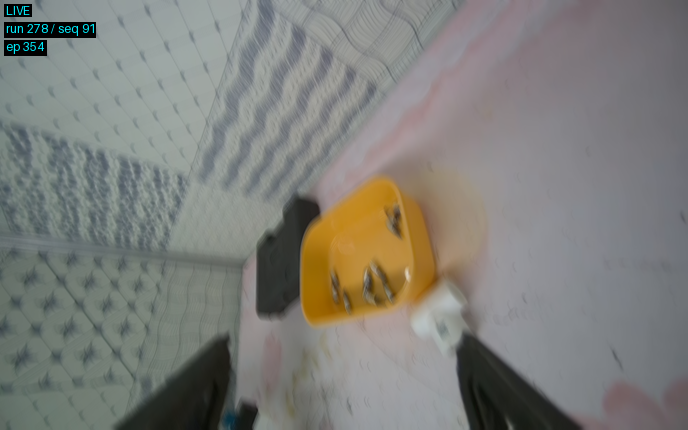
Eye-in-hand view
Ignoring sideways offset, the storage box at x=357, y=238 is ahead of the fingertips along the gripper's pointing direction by 12 inches.
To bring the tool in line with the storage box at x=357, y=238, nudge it right.
